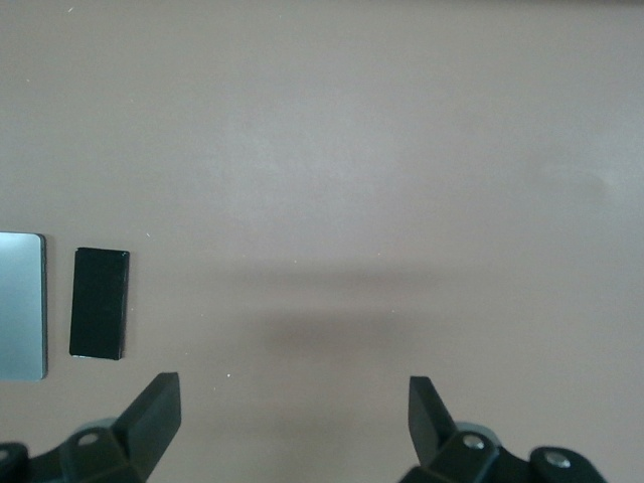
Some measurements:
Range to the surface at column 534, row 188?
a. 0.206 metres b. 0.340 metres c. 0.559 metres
c. 0.559 metres
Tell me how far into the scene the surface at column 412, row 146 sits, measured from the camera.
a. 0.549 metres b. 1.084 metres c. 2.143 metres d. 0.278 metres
a. 0.549 metres
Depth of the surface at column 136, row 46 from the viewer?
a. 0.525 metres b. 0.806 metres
a. 0.525 metres
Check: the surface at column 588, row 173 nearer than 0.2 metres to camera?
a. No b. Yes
a. No
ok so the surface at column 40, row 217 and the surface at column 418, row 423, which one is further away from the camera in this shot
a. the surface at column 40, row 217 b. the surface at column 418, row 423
a. the surface at column 40, row 217
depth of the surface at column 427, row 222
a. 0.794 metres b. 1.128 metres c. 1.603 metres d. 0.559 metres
d. 0.559 metres
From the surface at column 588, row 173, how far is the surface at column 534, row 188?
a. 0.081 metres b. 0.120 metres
a. 0.081 metres
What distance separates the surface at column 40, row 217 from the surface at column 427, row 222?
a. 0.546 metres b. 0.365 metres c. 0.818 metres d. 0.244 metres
a. 0.546 metres
